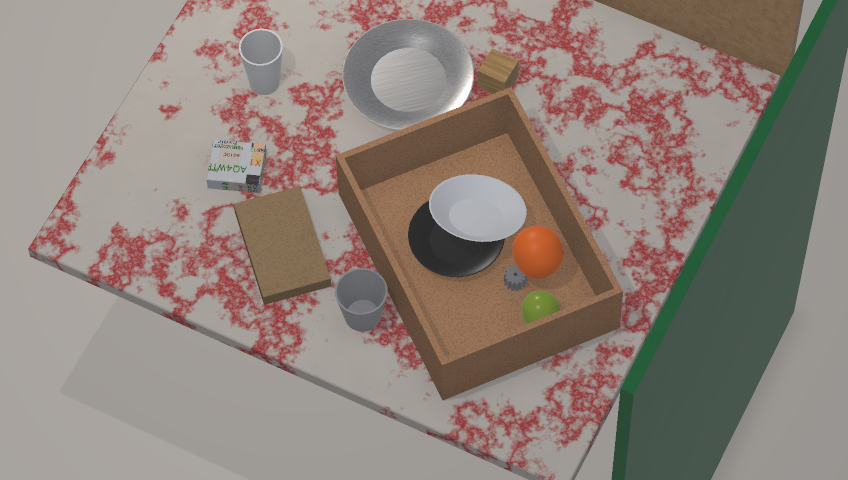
Prompt: how far away is the box near <236, 166> from the camera in this shot
Response: 4.74 m.

Prompt: So how far away from us is the plate near <477, 208> in this picture?
Response: 4.68 m.

Prompt: Can you tell how far the cup near <262, 60> is from the camera?
Response: 4.83 m.

Prompt: What's the depth of the point at <463, 215> in this frame?
Response: 4.67 m.

Prompt: Need the closer of the point at <545, 208> and the point at <303, 385> to the camera.
Response: The point at <545, 208>.

Prompt: please estimate depth for the point at <549, 148>
Response: 4.78 m.

Prompt: please estimate depth for the point at <535, 215>
Response: 4.71 m.

Prompt: Tell me the distance from the viewpoint to the point at <420, 237>.
Response: 4.68 m.

